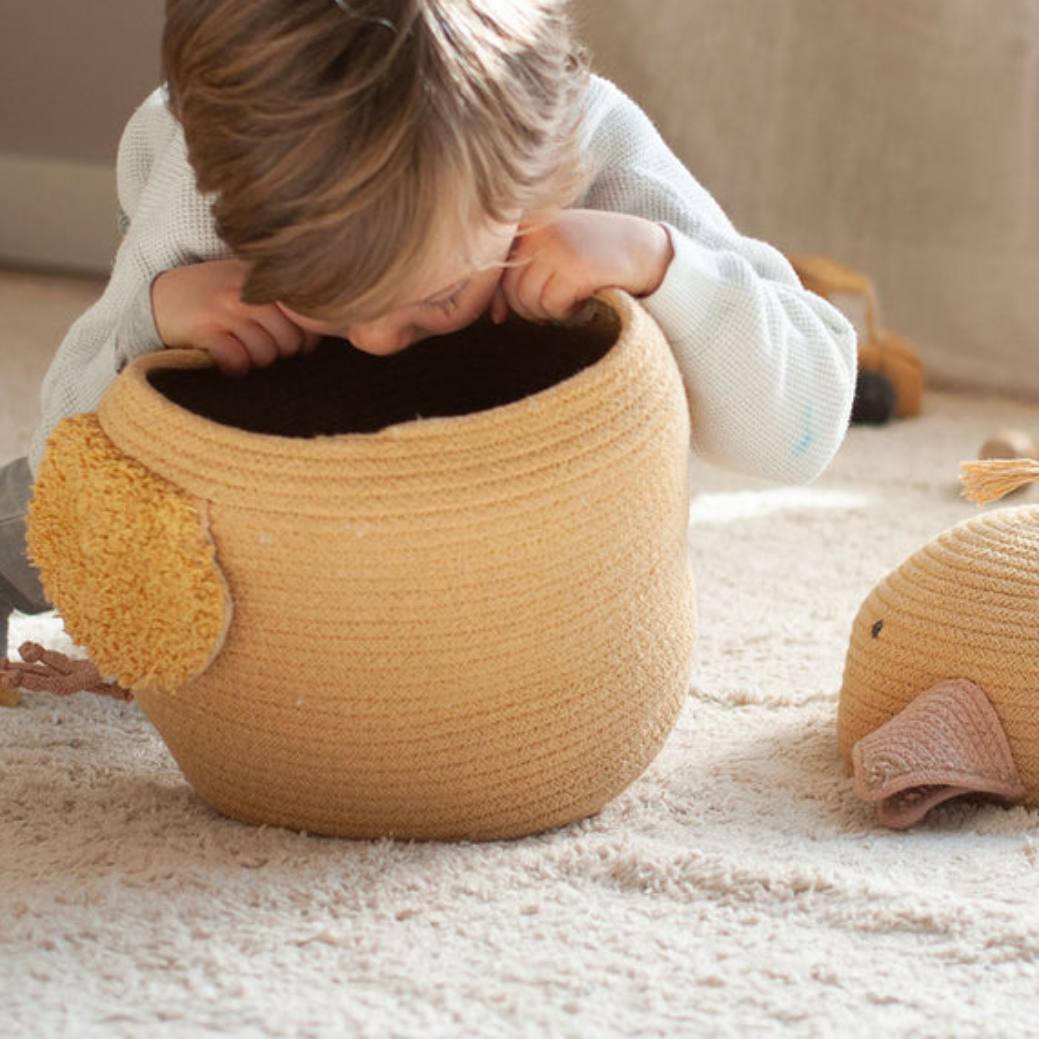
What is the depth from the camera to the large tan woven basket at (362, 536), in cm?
147.6
